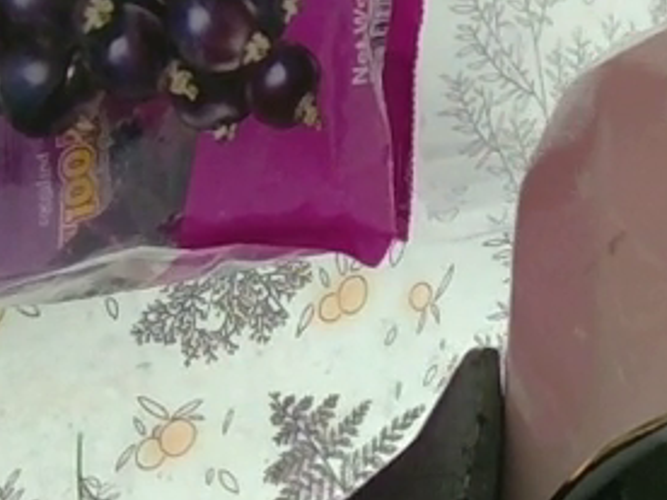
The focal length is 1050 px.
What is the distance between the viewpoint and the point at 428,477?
9.5 cm

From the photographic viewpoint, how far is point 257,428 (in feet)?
0.970

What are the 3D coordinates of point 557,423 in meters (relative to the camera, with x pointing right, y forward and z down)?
(0.021, 0.097, 0.017)

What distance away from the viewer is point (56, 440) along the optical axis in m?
0.267

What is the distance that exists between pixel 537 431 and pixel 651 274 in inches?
0.75

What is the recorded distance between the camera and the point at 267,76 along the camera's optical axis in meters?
0.182

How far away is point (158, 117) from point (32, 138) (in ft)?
0.061

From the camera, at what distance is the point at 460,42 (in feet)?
0.976

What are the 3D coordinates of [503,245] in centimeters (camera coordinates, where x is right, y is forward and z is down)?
(5.4, 32.5, -0.2)

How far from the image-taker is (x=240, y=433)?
0.294m

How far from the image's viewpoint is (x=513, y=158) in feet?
1.045

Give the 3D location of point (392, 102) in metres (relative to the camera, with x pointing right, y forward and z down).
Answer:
(0.013, 0.225, -0.031)

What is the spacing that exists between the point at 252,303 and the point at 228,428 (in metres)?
0.035

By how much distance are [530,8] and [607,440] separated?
9.36 inches

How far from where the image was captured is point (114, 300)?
0.870 ft

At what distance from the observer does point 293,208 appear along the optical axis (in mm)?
196

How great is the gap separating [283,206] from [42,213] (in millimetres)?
41

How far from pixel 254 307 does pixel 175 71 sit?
120 millimetres
